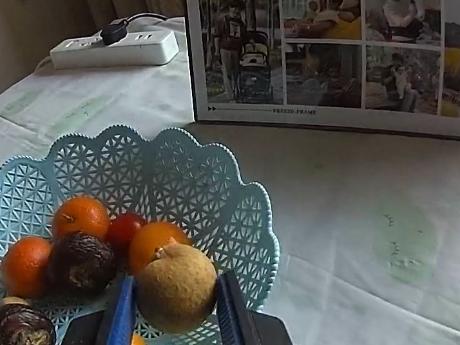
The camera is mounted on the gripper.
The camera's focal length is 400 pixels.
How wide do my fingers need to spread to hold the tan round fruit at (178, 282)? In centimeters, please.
The tan round fruit at (178, 282) measures 2.4 centimeters across.
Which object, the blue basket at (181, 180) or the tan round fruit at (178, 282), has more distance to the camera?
Depth comparison of the blue basket at (181, 180) and the tan round fruit at (178, 282): the farther is the blue basket.
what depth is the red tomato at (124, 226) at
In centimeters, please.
The red tomato at (124, 226) appears at a camera distance of 24.2 centimeters.
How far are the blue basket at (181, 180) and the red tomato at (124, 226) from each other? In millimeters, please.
Measured in 3D, the distance from the blue basket at (181, 180) to the red tomato at (124, 226) is 46 millimeters.
